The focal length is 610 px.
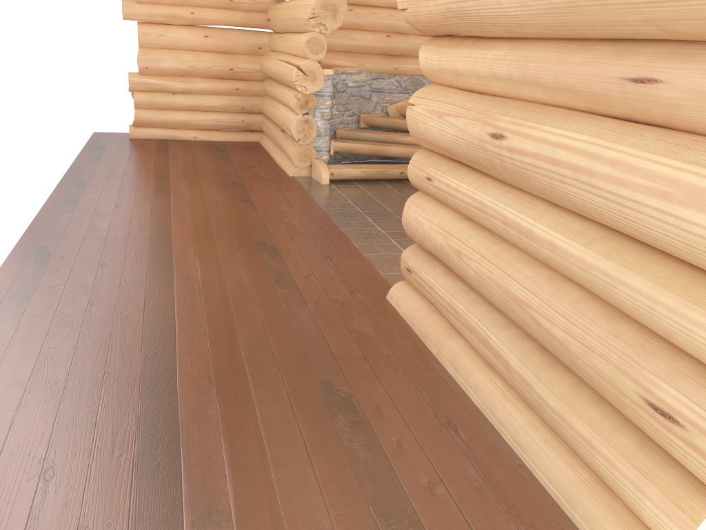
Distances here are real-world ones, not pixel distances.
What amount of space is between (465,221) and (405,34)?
696 centimetres

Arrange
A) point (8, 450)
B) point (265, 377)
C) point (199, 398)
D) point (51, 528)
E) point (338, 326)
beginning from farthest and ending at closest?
point (338, 326) > point (265, 377) > point (199, 398) > point (8, 450) > point (51, 528)

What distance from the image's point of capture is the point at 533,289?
2998 millimetres

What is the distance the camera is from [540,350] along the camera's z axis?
3.12 m

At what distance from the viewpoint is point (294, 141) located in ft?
29.9

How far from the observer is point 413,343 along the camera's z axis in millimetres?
4107

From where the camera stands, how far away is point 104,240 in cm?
566

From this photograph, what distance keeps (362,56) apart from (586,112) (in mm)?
7486

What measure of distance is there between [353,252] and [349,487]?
3268mm

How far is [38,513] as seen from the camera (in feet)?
8.09

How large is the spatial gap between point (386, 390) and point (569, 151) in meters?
1.67

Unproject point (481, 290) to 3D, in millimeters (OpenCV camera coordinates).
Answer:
(728, 142, 3460)

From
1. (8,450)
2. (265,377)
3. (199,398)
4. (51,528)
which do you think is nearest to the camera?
(51,528)

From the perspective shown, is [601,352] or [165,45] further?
[165,45]

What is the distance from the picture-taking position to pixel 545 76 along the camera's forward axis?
300 centimetres

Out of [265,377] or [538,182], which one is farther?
[265,377]

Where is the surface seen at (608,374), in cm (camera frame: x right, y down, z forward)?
(102, 44, 245)

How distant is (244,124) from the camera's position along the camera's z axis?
1140 centimetres

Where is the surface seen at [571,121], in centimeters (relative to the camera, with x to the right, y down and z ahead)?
(99, -65, 278)

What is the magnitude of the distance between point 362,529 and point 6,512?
1.44 metres

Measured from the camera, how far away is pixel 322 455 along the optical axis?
9.61 feet

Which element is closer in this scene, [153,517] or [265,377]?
[153,517]

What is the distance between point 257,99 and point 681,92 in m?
9.93
